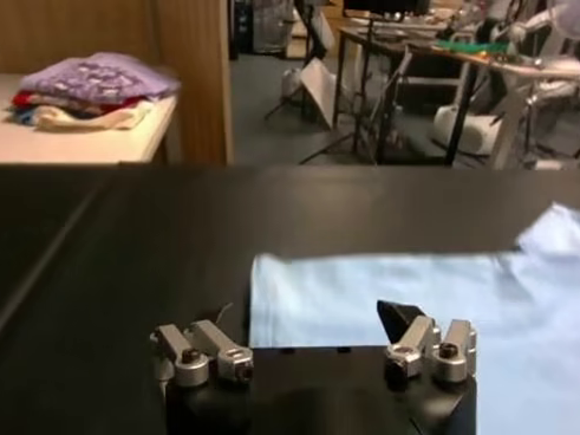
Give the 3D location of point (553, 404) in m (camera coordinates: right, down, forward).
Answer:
(0.185, 0.131, 0.268)

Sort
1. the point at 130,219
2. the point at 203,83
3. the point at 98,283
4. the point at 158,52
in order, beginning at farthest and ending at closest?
the point at 158,52 > the point at 203,83 > the point at 130,219 > the point at 98,283

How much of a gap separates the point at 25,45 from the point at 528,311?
4.544 ft

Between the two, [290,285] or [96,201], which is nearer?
[290,285]

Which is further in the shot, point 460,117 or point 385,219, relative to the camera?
point 460,117

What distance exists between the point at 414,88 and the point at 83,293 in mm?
3907

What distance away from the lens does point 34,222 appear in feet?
1.47

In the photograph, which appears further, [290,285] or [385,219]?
[385,219]

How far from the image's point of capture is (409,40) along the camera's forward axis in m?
2.26

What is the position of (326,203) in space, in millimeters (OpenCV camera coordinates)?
(49, -18, 521)

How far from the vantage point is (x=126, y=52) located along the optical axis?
1.24 m

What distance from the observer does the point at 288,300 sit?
35.8 centimetres

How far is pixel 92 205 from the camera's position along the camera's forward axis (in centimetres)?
48.6

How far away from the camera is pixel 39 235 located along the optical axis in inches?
16.73

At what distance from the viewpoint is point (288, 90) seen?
12.259ft

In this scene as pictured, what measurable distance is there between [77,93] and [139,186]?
1.018 feet

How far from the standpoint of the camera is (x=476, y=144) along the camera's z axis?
269.6 cm

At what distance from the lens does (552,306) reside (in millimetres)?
362

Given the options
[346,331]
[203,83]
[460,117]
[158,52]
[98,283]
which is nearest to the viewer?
[346,331]

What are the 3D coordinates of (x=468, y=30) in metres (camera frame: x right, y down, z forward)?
(1.266, -1.326, 2.758)

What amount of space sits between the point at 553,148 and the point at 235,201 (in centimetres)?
325.6

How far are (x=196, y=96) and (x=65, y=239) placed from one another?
75.4cm

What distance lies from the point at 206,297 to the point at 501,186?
48.5 centimetres
